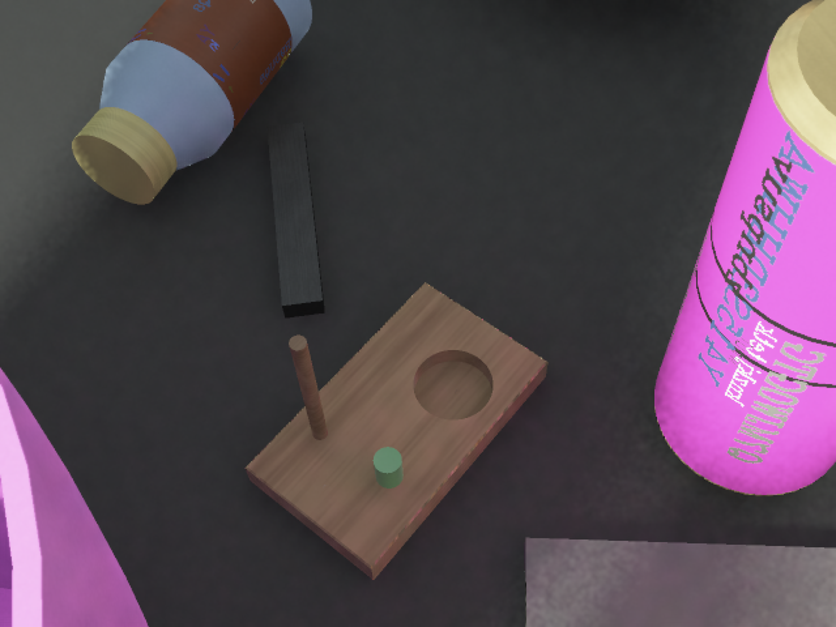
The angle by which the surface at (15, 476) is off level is 0 degrees.
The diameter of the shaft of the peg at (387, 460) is 8 mm.
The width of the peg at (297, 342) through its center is 4 mm.
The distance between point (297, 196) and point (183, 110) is 45 mm.
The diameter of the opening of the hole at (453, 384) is 23 mm.
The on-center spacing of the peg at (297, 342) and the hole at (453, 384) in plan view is 40 mm.
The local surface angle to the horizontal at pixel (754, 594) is 0 degrees.
